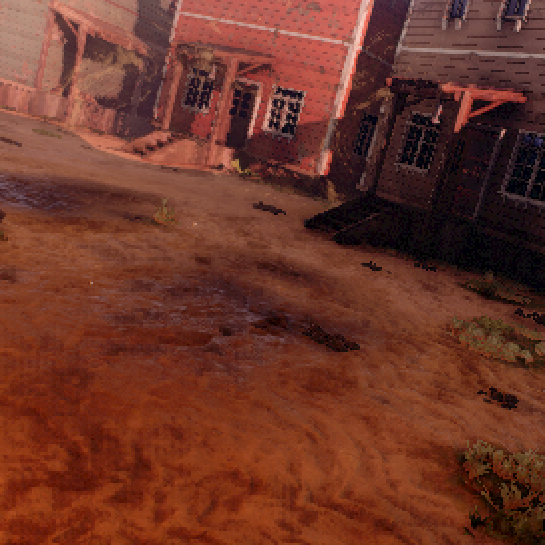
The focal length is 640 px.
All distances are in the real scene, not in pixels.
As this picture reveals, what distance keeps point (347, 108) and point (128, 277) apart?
47.0 feet

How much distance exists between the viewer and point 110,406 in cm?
401

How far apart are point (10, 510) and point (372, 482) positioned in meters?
1.85

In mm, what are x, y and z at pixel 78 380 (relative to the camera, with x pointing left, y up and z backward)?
(1138, -667, -4228)

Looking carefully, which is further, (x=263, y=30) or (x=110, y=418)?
(x=263, y=30)

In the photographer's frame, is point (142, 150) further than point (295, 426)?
Yes

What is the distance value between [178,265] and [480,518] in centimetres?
513

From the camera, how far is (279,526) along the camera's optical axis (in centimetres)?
310

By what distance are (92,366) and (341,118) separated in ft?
54.0

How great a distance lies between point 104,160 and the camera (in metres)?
16.4

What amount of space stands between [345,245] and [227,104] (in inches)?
451

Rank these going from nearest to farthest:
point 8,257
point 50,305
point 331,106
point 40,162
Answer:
point 50,305 < point 8,257 < point 40,162 < point 331,106

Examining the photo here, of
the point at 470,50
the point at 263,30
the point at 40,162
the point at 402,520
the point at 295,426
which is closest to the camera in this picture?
the point at 402,520

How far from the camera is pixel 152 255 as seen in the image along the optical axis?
26.2ft

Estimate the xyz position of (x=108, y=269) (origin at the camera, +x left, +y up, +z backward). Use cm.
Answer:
(160, 3, -699)

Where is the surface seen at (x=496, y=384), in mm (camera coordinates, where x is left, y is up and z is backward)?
(-2260, -1133, -6088)

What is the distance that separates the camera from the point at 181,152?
795 inches

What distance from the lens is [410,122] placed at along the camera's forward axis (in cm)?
1694

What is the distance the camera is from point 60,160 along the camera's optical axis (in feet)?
46.7

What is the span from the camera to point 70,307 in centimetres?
557

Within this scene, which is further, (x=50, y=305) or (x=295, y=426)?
(x=50, y=305)

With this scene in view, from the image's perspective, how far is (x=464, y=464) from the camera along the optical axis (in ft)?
13.6

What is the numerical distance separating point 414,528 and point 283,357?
8.03 feet
